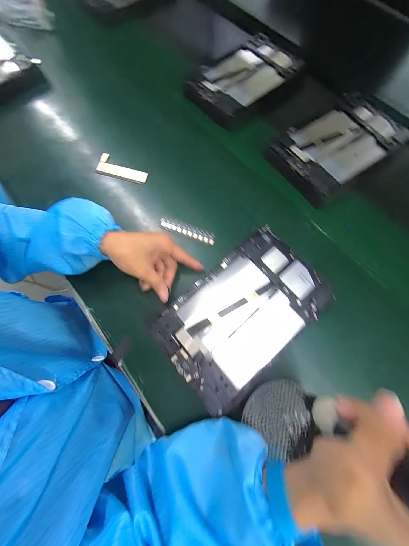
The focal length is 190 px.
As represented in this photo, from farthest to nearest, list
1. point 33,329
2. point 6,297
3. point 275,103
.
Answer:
point 275,103, point 33,329, point 6,297

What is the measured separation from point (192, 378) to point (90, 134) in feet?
2.898

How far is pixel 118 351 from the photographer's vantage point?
0.284m

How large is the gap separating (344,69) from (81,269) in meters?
1.038

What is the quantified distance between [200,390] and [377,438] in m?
0.174

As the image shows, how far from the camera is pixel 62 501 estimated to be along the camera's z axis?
184 millimetres

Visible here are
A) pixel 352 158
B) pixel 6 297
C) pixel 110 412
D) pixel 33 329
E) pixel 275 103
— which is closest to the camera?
pixel 6 297

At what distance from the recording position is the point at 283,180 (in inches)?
14.23

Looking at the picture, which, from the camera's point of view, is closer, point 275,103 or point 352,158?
point 352,158

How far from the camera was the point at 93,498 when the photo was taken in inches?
8.01

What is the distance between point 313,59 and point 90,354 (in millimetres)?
1089

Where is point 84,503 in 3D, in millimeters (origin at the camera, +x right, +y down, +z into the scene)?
(-124, 239, 196)

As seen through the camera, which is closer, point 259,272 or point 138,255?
point 138,255

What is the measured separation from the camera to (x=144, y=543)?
0.186m

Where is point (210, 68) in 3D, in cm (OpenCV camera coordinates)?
(1.3, -43.8, 40.5)

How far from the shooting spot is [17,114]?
0.442 metres

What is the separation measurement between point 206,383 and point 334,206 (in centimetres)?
35.9

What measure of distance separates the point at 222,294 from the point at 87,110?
0.830 m

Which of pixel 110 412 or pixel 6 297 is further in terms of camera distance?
pixel 110 412

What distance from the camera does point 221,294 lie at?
27.7 centimetres

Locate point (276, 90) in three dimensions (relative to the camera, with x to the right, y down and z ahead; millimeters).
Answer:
(149, -378, 392)

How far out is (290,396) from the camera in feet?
0.852

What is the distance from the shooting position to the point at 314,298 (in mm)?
272
